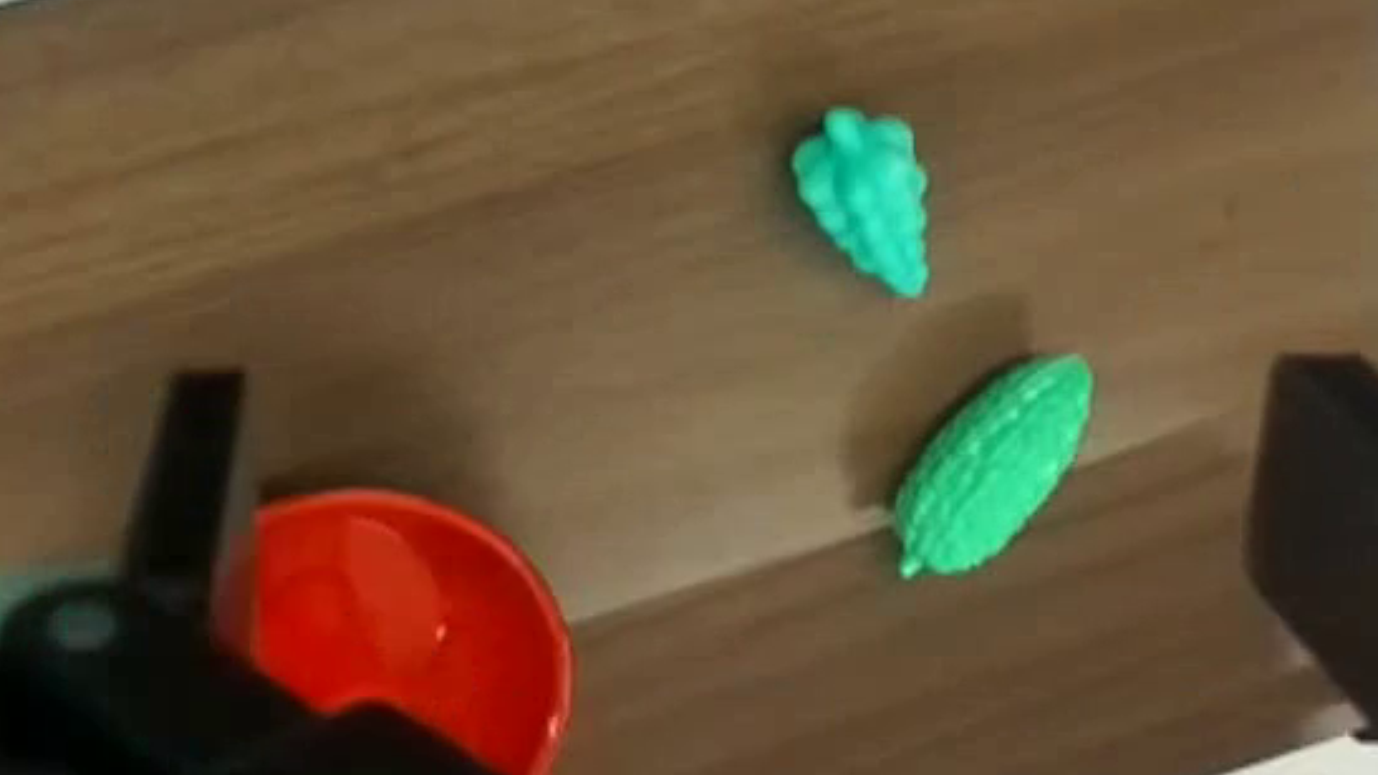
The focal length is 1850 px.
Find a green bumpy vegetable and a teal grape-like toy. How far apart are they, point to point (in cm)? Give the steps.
Green bumpy vegetable: at (993, 468), depth ≈ 68.1 cm
Teal grape-like toy: at (861, 203), depth ≈ 61.3 cm
Difference across the image ≈ 11.6 cm
Depth difference = 68.1 − 61.3 = 6.8 cm
Distance = √(difference across the image² + depth difference²) = √(11.6² + 6.8²) = 13.4 cm
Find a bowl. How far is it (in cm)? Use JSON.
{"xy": [503, 632], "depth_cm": 65.8}
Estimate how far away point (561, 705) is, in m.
0.63
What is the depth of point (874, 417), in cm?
68.6
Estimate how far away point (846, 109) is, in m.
0.64
